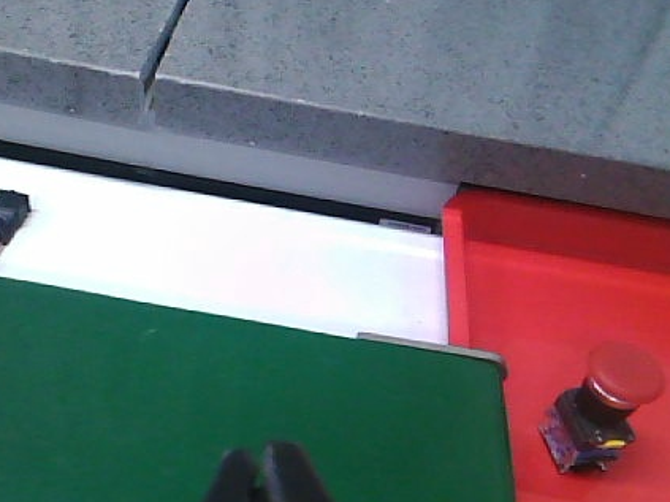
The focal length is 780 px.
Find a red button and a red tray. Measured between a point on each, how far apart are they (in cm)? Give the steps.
Red button: pixel (624, 372), depth ≈ 39.7 cm
Red tray: pixel (550, 277), depth ≈ 55.4 cm
Gap across the image ≈ 5.6 cm
Depth gap = 55.4 − 39.7 = 15.7 cm
Total distance = √(gap across the image² + depth gap²) = √(5.6² + 15.7²) = 16.7 cm
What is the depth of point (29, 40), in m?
0.512
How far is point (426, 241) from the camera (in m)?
0.567
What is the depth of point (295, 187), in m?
0.569
